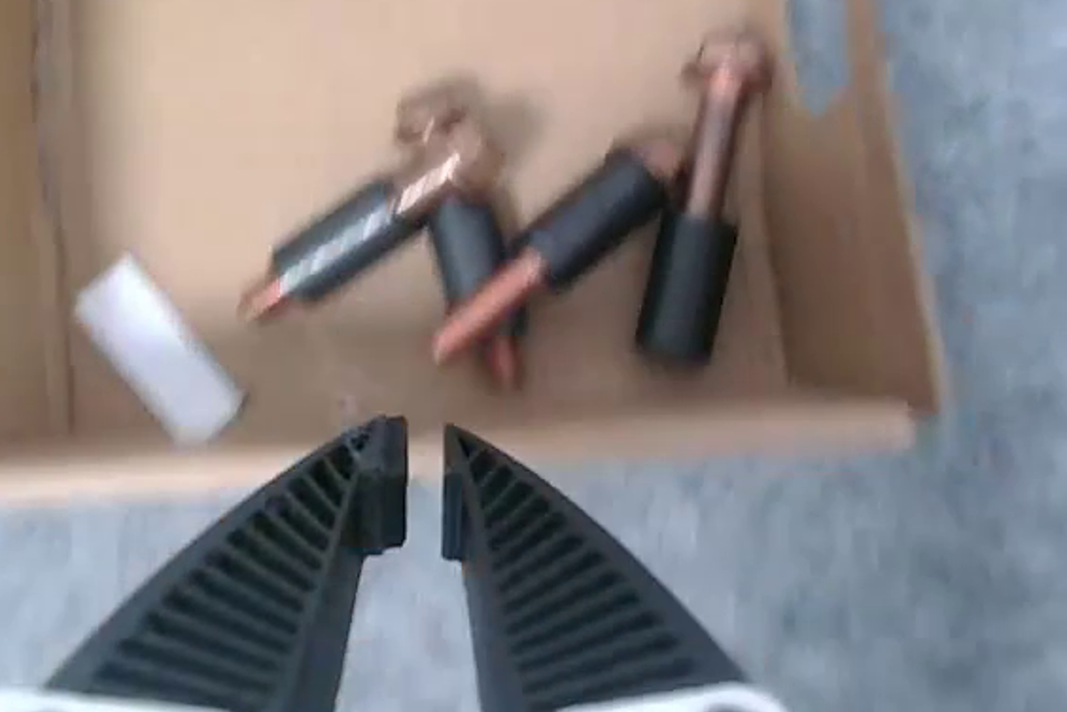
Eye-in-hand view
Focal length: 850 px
The true width of the small white cylinder at column 161, row 347 is 2.2 centimeters.
In camera coordinates, the cardboard box at column 840, row 135 has a depth of 17.2 centimeters.
Measured along its longest side, the small white cylinder at column 161, row 347 is about 5.2 centimeters.
